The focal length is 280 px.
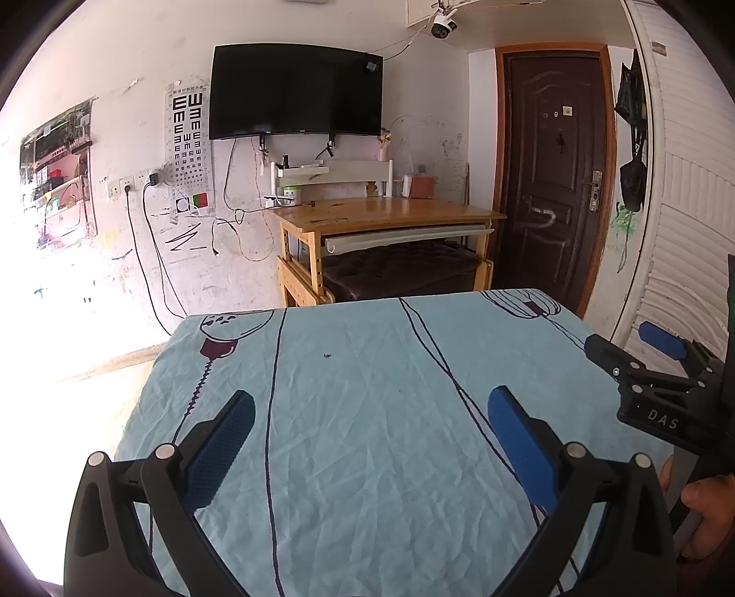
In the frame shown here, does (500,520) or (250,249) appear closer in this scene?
(500,520)

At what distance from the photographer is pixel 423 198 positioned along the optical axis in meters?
1.67

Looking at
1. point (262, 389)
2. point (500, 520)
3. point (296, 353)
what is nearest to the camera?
point (500, 520)

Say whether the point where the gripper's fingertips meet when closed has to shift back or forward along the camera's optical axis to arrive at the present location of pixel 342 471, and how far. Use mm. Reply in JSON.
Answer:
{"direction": "forward", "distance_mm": 39}

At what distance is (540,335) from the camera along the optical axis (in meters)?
0.32

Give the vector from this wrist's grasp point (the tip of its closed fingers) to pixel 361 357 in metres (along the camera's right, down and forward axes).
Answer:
(-0.007, 0.010, 0.152)

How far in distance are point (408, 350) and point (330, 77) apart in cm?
157.4

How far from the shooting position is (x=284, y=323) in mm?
330

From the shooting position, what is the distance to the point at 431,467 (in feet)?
0.56

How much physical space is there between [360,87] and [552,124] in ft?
4.13

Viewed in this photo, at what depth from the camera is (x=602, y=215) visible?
46.36 inches

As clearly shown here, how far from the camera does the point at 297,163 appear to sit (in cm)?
134.9

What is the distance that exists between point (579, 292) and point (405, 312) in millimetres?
1747

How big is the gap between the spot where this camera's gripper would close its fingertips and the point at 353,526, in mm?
93

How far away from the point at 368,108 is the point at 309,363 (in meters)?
1.61

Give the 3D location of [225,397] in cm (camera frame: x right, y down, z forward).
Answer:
(-13.0, 7.7, 22.3)

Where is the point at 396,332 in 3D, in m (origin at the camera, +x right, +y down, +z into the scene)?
(0.031, 0.022, 0.322)

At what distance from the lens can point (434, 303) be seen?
38.7cm

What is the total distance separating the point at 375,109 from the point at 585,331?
1.60 m

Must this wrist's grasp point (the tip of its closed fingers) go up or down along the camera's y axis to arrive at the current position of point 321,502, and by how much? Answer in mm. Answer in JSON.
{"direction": "down", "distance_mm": 84}

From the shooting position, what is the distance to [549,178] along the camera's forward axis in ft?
4.74

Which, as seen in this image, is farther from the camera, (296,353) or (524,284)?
(524,284)

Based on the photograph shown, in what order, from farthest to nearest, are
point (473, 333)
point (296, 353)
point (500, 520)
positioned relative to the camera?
point (473, 333) > point (296, 353) > point (500, 520)

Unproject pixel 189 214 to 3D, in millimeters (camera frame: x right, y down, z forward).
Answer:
(-917, -501, 1165)

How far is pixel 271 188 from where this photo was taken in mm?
1303

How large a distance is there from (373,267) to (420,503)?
116.8 centimetres

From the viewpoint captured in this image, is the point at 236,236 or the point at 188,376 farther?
the point at 236,236
